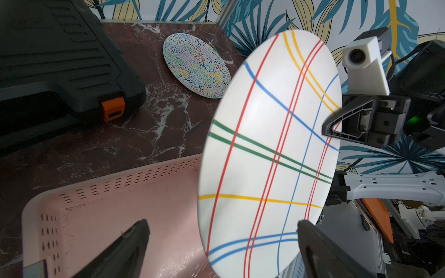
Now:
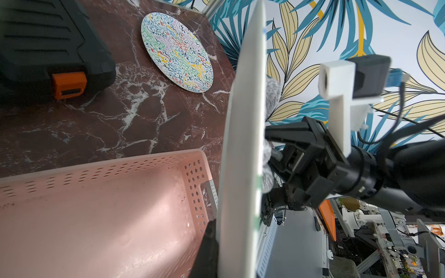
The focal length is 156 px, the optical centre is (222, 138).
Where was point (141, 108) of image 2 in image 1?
[169, 120]
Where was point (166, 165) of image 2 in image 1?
[194, 167]
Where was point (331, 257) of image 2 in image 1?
[388, 261]
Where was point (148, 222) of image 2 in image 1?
[183, 219]
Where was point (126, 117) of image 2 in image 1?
[158, 129]
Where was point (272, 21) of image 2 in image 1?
[285, 13]
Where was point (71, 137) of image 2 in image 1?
[117, 150]
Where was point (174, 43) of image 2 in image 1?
[192, 57]
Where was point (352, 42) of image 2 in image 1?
[381, 14]
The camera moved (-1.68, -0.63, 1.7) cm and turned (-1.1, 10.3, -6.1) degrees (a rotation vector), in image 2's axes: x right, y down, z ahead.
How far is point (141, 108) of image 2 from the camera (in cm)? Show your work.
Match in image 1: (169, 120)
Lens distortion: small
Without the rotation = (169, 120) rotated by (1.1, -10.3, 6.1) degrees = (138, 108)
Shift in x = 138 - 141 = -3 px, too small to triangulate
Depth: about 35.2 cm
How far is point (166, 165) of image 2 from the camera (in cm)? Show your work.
Match in image 1: (194, 167)
Lens distortion: small
Without the rotation = (194, 167) rotated by (1.1, -10.3, 6.1) degrees = (161, 161)
Shift in x = 161 - 166 = -5 px, too small to triangulate
Depth: about 33.4 cm
